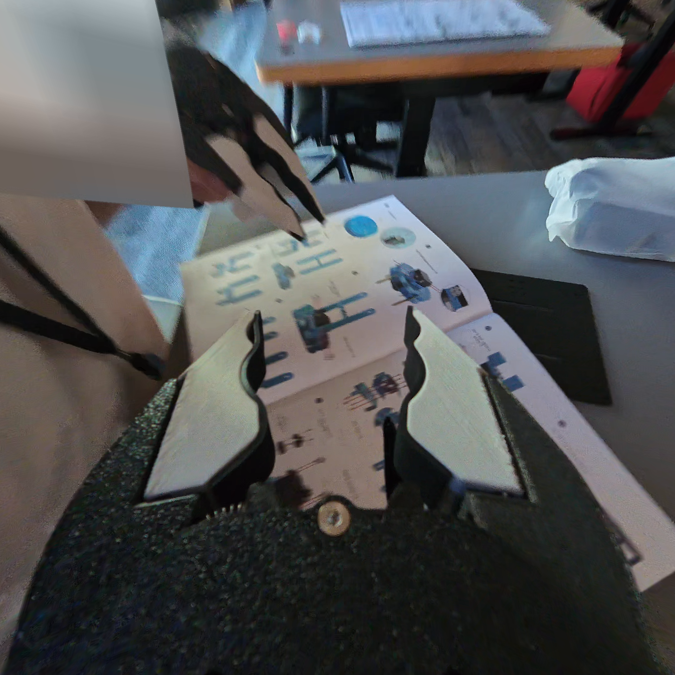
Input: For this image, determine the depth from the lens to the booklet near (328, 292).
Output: around 29.6 centimeters
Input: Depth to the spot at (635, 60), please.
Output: around 159.9 centimeters
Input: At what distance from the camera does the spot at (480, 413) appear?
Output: around 7.7 centimeters
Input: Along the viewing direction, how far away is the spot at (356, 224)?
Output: around 35.1 centimeters
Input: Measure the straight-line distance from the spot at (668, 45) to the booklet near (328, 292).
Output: around 234.7 centimeters
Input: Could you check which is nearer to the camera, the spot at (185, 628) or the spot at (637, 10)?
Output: the spot at (185, 628)
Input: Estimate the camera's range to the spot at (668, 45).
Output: around 135.8 centimeters
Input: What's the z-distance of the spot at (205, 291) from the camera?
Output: around 31.3 centimeters
